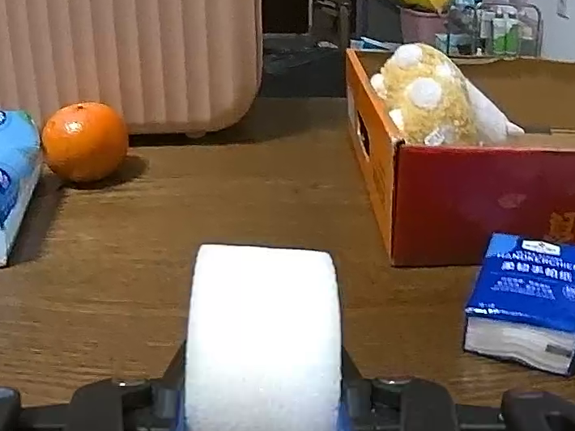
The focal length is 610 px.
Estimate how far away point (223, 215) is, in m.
0.38
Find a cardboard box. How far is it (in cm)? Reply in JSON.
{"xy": [565, 182], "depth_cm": 29.0}
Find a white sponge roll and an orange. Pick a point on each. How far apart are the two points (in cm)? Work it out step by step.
White sponge roll: pixel (264, 335), depth ≈ 11.3 cm
Orange: pixel (84, 138), depth ≈ 40.7 cm
Gap in the image plane ≈ 14.3 cm
Depth gap = 40.7 - 11.3 = 29.4 cm
Total distance = sqrt(gap in the image plane^2 + depth gap^2) = sqrt(14.3^2 + 29.4^2) = 32.7 cm
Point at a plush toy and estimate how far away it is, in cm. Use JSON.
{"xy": [435, 105], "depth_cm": 35.1}
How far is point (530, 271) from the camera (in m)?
0.26
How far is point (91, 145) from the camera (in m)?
0.41
